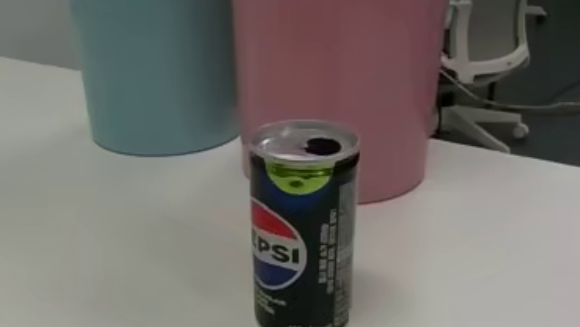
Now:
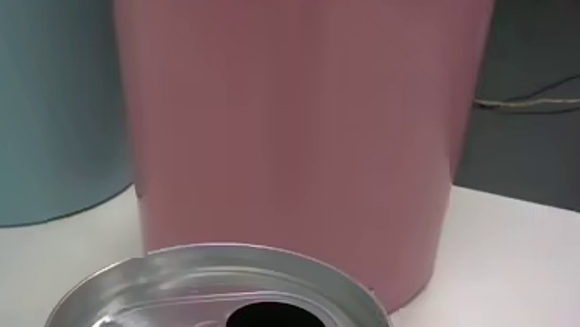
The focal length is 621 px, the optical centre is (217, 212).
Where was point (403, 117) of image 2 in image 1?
[384, 79]
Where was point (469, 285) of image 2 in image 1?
[439, 195]
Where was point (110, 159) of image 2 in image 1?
[223, 120]
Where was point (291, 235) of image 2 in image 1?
hidden
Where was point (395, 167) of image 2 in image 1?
[382, 108]
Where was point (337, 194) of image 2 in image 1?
[349, 121]
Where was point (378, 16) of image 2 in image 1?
[367, 25]
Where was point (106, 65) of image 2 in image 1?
[225, 59]
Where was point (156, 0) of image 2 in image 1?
[258, 17]
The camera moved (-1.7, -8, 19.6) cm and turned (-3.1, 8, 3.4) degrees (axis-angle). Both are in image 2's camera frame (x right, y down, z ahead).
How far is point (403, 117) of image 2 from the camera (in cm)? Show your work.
Match in image 1: (384, 79)
Lens distortion: small
Without the rotation = (384, 79) rotated by (3.1, -8, -3.4) degrees = (286, 40)
Disparity in x = 286 - 403 = -117 px
Pixels from centre = 286 - 217 = 69 px
Depth = (focal length * move right - pixels from centre * move ahead) / disparity = (621 * (-1.7) - 69 * 19.6) / (-117) = (-1055.7 - 1352.4) / (-117) = -2408.1 / (-117) = 20.6 cm
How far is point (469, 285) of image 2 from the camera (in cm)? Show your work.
Match in image 1: (439, 195)
Lens distortion: small
Without the rotation = (439, 195) rotated by (3.1, -8, -3.4) degrees = (344, 152)
Disparity in y = 152 - 285 = -133 px
Pixels from centre = 152 - 212 = -60 px
Depth = (focal length * move down - pixels from centre * move ahead) / disparity = (621 * (-8) - (-60) * 19.6) / (-133) = (-4968 - (-1176)) / (-133) = -3792 / (-133) = 28.5 cm
